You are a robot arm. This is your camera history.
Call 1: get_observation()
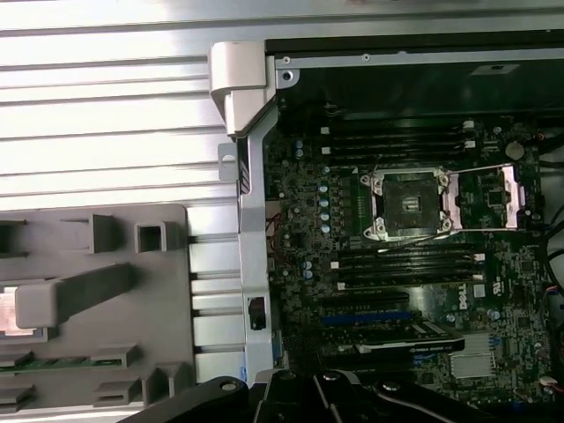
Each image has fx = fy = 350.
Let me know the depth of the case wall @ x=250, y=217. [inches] 8.7
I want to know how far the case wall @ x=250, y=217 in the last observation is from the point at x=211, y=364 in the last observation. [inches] 9.0
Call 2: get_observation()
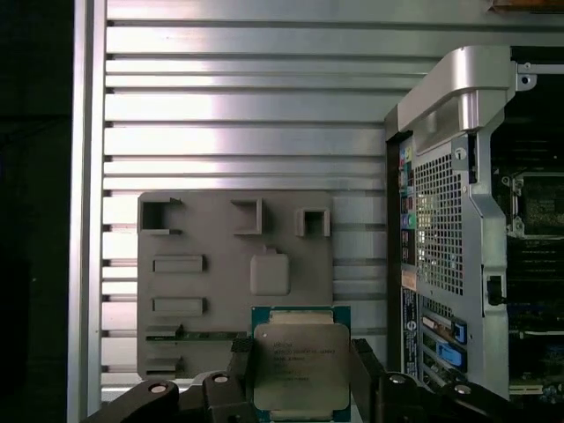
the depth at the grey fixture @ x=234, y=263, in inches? 15.4
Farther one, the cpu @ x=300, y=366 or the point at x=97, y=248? point at x=97, y=248
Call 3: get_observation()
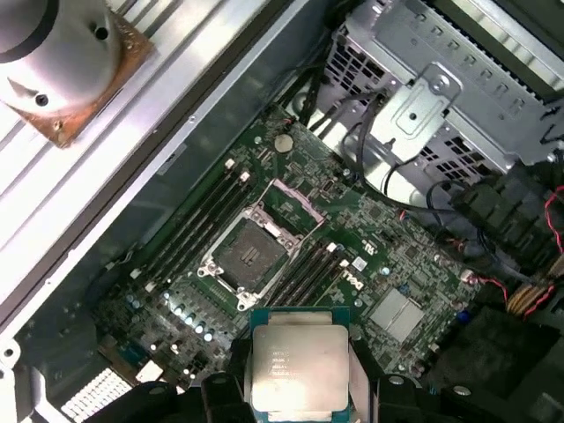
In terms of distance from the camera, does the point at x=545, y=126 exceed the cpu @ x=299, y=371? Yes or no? Yes.
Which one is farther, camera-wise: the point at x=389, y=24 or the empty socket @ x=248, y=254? empty socket @ x=248, y=254
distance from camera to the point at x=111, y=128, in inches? 15.5
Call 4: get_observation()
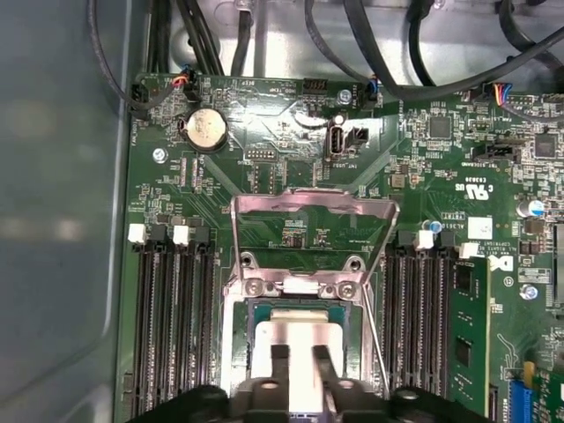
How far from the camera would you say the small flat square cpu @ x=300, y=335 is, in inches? 6.6
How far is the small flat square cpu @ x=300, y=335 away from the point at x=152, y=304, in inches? 2.9
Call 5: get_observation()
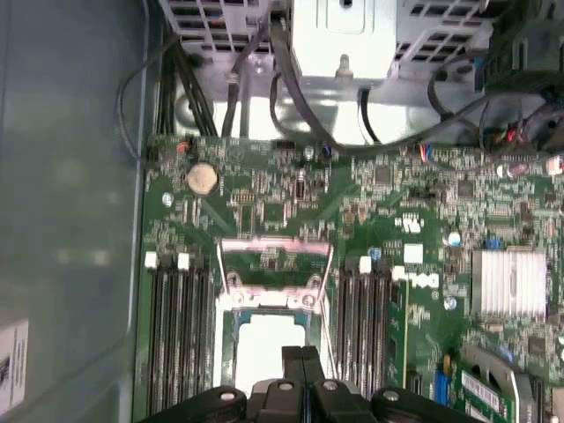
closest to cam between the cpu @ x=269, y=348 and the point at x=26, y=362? point at x=26, y=362
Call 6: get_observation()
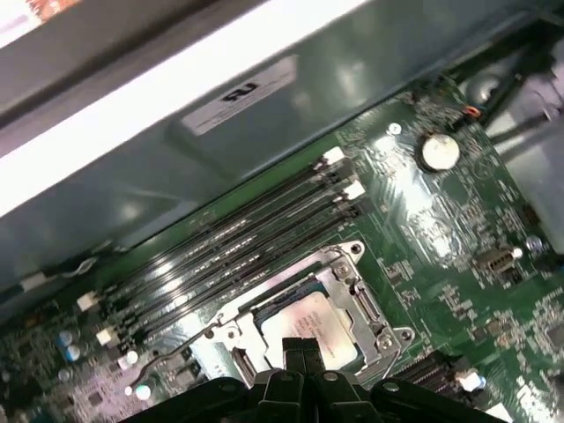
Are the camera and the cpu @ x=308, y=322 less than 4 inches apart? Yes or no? No.
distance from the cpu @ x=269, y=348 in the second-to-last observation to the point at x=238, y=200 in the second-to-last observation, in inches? 3.9
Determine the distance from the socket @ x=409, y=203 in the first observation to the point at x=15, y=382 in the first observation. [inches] 17.9
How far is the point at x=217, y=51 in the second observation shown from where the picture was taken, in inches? 16.0
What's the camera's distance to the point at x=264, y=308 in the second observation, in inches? 6.3
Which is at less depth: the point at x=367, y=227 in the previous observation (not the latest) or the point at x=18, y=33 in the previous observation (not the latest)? point at x=18, y=33 in the previous observation (not the latest)
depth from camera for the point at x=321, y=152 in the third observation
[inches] 14.9
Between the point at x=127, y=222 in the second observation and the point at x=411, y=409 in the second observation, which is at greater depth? point at x=127, y=222 in the second observation
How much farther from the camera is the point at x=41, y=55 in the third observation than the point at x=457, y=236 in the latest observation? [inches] 4.4
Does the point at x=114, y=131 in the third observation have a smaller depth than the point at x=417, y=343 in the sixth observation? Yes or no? No.
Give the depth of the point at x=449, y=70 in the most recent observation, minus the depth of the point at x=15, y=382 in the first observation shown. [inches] -6.1
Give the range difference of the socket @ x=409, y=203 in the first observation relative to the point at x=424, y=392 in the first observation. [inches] 10.2
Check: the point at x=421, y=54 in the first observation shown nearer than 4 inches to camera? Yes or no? No.
